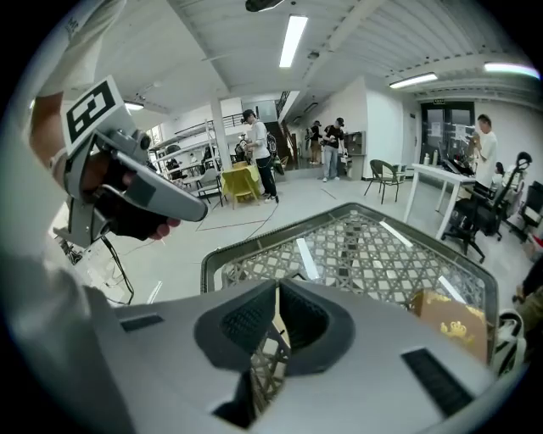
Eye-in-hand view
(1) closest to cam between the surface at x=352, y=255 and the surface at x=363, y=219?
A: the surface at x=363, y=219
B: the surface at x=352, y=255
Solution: B: the surface at x=352, y=255
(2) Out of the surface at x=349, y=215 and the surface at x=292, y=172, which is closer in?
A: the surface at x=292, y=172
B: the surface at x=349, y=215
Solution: B: the surface at x=349, y=215
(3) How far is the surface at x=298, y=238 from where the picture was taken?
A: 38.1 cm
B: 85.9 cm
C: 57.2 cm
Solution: A: 38.1 cm
